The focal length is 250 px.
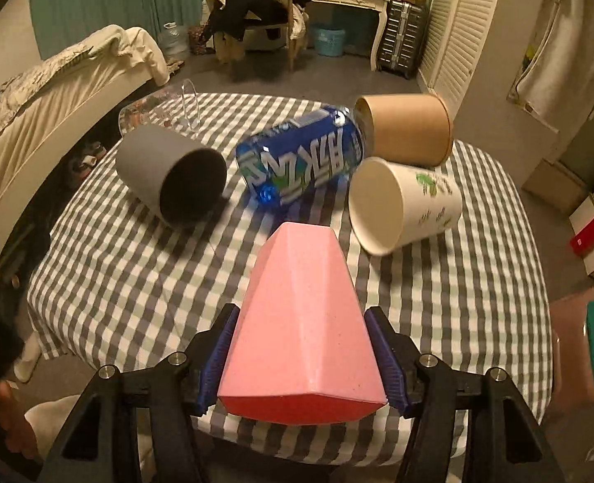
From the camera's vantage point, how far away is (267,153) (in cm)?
16.6

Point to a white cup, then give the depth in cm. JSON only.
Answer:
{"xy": [402, 205], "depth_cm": 14.9}

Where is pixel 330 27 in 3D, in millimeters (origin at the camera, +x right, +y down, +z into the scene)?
(296, -1987, 1729)

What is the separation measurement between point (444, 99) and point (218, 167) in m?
1.605

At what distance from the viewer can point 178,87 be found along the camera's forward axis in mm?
244

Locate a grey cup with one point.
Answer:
[170, 177]

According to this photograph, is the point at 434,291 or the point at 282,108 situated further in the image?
the point at 282,108

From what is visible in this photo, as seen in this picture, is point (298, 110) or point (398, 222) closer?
point (398, 222)

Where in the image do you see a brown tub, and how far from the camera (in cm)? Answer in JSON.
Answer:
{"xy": [406, 128], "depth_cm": 20.8}

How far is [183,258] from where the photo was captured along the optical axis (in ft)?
0.628

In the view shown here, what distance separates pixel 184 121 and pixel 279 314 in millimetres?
323

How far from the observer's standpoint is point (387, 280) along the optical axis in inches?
7.43

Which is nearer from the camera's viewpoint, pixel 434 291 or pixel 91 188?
pixel 434 291

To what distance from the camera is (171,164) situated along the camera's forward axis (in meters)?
0.155

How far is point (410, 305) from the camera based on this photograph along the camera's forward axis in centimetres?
17.7

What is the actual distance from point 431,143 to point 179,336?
0.909 feet

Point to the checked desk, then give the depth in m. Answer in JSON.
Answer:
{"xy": [137, 272], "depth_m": 0.180}

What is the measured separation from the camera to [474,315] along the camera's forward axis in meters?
0.171

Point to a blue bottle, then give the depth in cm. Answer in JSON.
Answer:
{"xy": [303, 160], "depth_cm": 17.8}

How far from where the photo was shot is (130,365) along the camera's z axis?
5.46 inches

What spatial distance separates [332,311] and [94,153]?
141.5cm

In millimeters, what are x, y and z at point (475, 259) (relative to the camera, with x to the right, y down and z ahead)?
(171, 17, 202)
